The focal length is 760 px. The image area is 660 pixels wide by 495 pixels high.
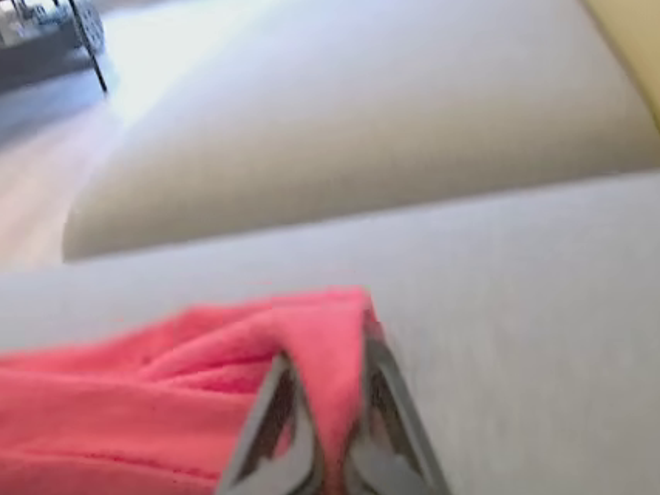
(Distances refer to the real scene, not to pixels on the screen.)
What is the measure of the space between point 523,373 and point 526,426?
29 mm

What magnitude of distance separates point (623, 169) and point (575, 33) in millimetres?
232

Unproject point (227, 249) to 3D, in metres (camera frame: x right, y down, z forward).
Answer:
(-0.064, 0.002, 0.476)

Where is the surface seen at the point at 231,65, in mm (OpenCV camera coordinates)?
(-119, -217, 929)

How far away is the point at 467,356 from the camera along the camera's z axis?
1.030 feet

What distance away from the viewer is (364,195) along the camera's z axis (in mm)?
645

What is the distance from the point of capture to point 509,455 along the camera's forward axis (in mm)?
264

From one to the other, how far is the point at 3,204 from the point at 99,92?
0.82 metres

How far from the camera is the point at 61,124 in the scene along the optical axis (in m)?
2.29

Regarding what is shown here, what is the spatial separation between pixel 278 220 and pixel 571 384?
402mm

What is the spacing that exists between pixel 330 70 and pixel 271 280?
0.46 metres

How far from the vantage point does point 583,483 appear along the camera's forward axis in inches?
9.72

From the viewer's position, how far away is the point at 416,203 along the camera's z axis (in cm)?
63.7

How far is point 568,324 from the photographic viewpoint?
31.9 cm

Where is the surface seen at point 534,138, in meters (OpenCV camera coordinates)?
(0.167, -0.088, 0.632)

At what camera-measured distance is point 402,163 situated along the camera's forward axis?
25.32 inches

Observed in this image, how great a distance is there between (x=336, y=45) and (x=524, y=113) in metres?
0.32

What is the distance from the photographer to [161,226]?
2.245 ft
